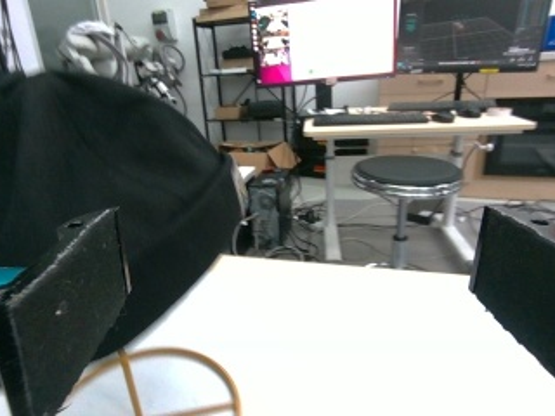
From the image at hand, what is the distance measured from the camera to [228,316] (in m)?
0.41

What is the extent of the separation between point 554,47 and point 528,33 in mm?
814

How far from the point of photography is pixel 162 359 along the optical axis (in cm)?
35.1

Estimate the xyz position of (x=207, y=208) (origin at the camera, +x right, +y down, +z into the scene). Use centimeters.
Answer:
(-3.6, 0.0, 19.2)

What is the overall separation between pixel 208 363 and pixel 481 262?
301 mm

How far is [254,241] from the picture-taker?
189.7 cm

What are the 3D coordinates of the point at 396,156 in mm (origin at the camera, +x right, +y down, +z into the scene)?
(398, -172, 1290)

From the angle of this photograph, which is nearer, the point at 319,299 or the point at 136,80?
the point at 319,299

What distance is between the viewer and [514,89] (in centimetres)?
221.3

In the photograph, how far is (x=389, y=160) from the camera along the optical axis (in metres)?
1.25

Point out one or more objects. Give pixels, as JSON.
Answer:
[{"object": "beanie", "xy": [73, 208]}]

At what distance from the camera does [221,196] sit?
0.20 meters

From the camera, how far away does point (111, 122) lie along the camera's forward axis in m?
0.19

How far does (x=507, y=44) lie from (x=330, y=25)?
70.8 cm

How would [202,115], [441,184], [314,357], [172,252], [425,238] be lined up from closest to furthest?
[172,252], [314,357], [441,184], [425,238], [202,115]

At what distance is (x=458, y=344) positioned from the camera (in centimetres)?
35.9

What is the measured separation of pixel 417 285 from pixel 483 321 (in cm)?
8.0

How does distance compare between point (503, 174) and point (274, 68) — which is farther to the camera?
point (503, 174)
